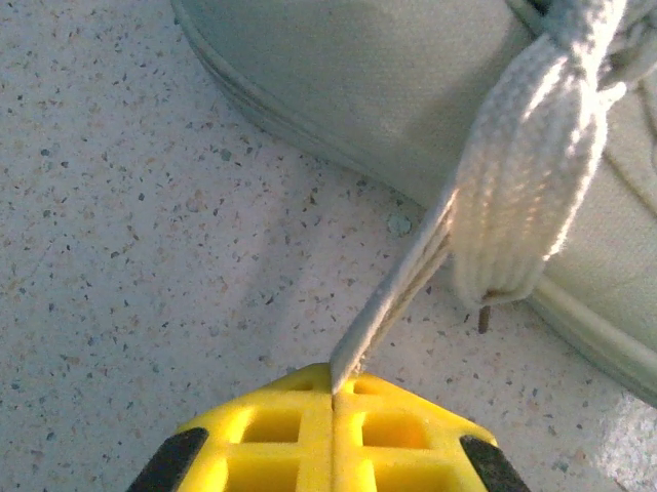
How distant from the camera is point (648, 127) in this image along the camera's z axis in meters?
0.070

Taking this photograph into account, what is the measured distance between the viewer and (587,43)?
61 mm

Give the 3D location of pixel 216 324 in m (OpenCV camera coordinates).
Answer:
(-0.042, 0.030, 0.149)

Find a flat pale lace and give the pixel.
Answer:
(394, 292)

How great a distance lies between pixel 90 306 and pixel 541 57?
0.563ft

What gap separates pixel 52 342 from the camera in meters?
0.163

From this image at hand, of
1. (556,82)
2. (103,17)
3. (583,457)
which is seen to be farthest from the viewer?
(103,17)

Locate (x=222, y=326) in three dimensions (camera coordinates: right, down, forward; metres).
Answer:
(-0.040, 0.030, 0.149)

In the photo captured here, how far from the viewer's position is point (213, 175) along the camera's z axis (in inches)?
6.08

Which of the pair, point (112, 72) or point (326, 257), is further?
point (112, 72)

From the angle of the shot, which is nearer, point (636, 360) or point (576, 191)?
point (576, 191)

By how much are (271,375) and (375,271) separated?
53mm

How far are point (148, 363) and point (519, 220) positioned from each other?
0.141 m

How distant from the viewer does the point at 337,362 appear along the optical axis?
0.079 meters

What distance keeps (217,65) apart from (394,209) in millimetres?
72

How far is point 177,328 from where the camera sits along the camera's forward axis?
152 millimetres

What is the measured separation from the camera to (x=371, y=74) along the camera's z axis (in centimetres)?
7.8

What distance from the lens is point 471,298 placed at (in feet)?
0.308
